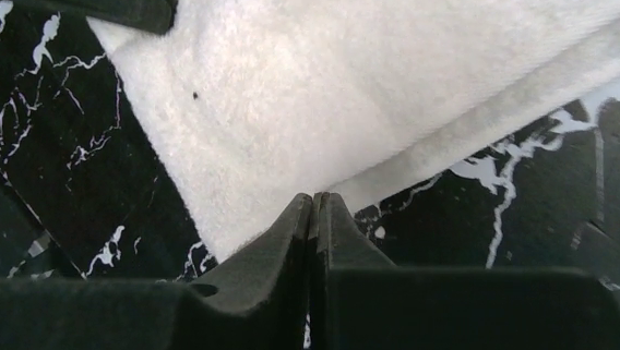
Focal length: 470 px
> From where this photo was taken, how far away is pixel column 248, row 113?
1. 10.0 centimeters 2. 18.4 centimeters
2
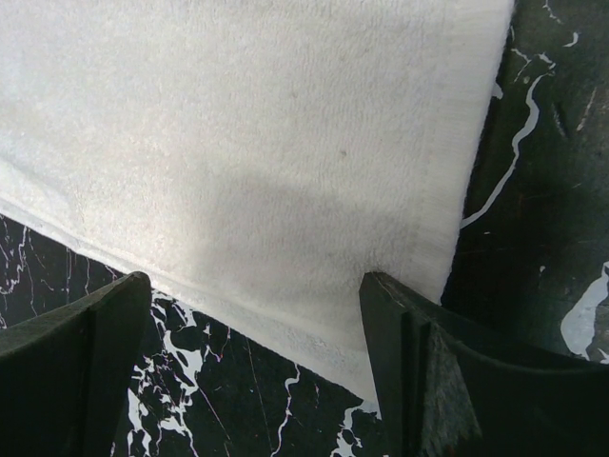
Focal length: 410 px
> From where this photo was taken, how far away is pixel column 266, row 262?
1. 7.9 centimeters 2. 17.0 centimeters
2
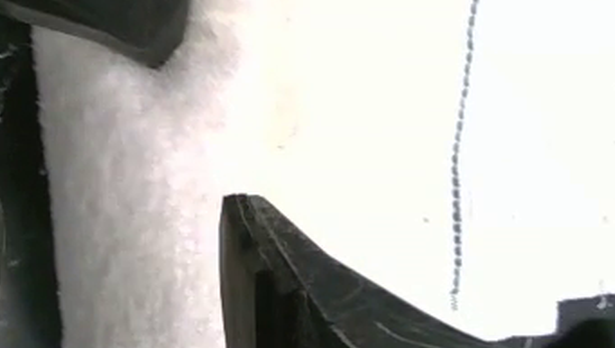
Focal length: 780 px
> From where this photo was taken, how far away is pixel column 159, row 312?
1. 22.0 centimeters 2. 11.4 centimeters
1
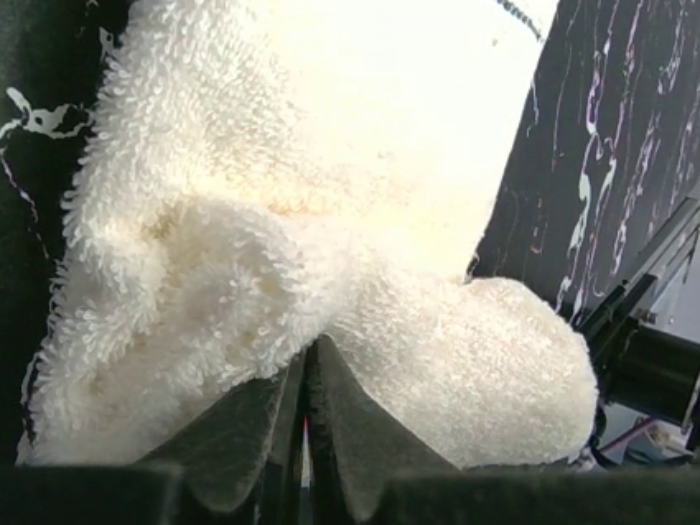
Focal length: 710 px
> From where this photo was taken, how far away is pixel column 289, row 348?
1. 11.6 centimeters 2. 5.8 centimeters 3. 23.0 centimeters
1
